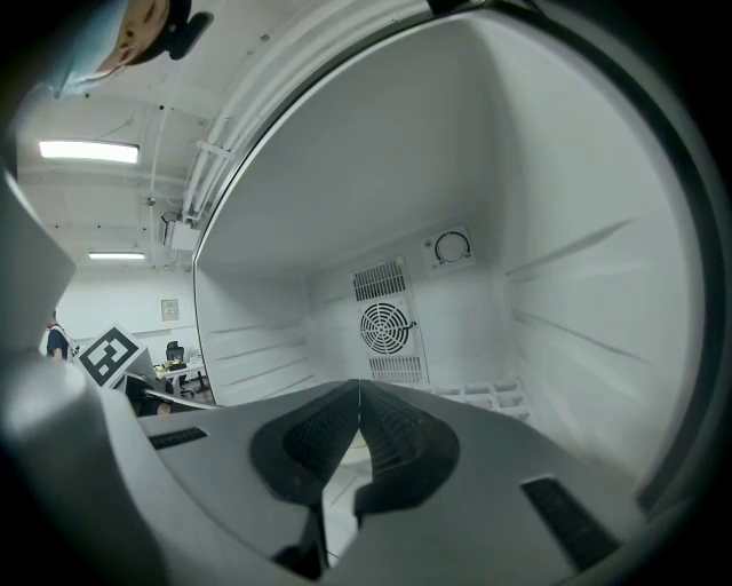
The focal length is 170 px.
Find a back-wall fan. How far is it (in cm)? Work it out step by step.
Pixel: (383, 325)
Edges: (365, 309), (403, 347)
Size in the image = sqrt((403 - 365)^2 + (347 - 309)^2) = 54 px
True size ≈ 8.3 cm
Distance = focal length * true size / size in the image = 170 * 8.3 / 54 = 26.1 cm
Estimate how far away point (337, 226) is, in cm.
19.6
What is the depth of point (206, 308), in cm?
20.2
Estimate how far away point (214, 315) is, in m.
0.209
